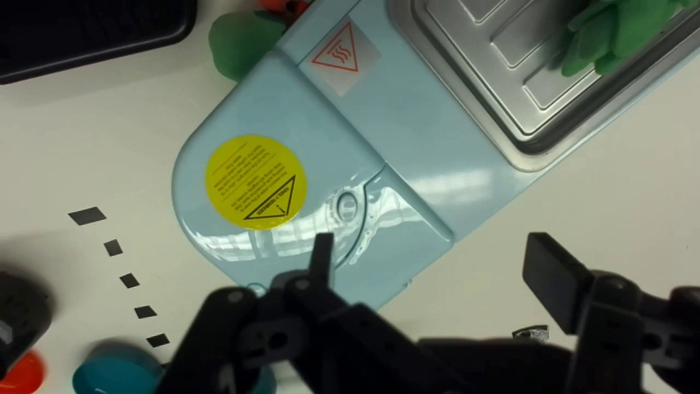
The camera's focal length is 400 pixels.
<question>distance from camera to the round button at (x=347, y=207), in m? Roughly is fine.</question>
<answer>0.26</answer>
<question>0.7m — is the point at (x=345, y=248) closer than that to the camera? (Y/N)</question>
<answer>Y.</answer>
